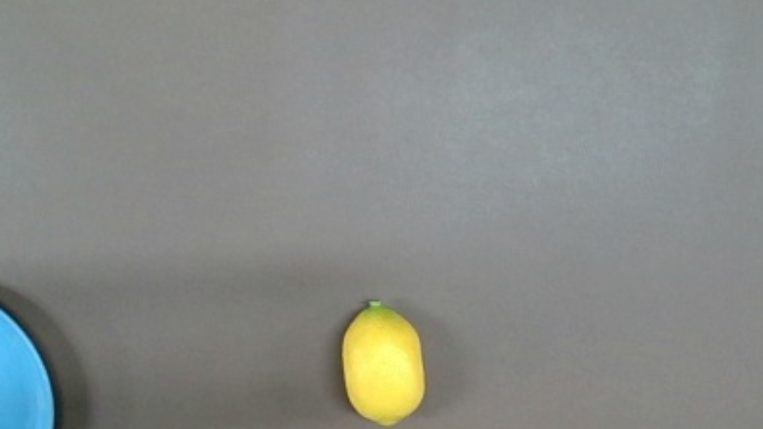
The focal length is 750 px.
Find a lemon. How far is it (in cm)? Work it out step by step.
Location: (385, 368)
Edge pixels: (376, 301), (390, 426)
Size in the image = √((390 - 376)² + (426 - 301)²) = 126 px
Physical size ≈ 9.3 cm
Distance = focal length × physical size / size in the image = 750 × 9.3 / 126 = 55.4 cm
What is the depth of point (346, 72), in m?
0.55
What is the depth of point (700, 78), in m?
0.56
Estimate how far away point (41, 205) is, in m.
0.57
